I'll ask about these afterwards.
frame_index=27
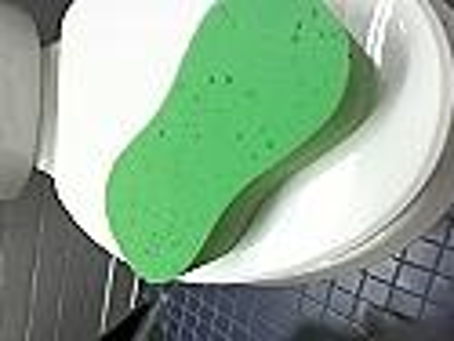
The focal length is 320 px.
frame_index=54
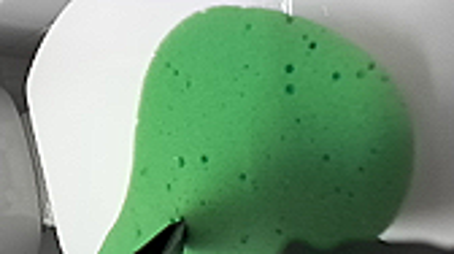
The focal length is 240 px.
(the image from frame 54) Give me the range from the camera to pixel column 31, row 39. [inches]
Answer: around 18.3 inches
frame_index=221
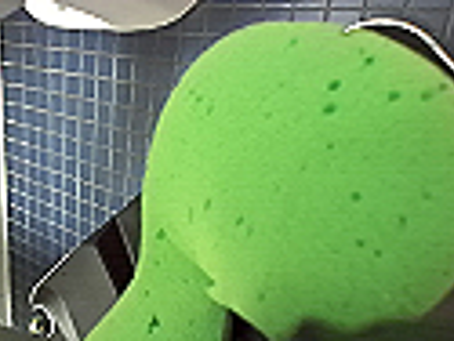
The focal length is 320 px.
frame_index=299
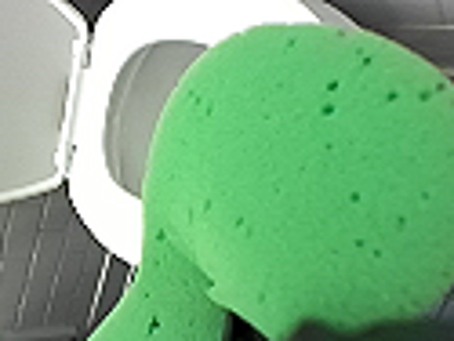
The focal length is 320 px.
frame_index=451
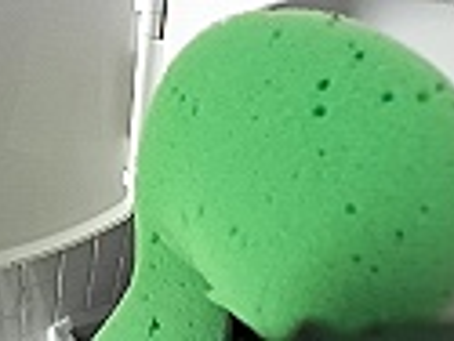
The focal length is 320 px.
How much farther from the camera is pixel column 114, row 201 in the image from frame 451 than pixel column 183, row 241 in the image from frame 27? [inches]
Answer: 5.9 inches
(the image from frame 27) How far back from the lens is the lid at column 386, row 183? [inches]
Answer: around 7.9 inches
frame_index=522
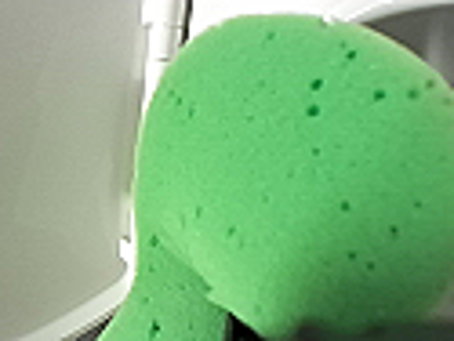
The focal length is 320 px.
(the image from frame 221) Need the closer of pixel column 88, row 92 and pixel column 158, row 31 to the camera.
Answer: pixel column 158, row 31
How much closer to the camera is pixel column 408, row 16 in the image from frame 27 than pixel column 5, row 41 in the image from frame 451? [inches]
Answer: 2.8 inches
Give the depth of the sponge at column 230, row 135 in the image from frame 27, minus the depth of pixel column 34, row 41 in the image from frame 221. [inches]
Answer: -23.2 inches
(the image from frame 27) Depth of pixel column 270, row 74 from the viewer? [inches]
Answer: around 7.1 inches
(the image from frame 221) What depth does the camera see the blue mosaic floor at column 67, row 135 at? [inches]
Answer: around 31.2 inches
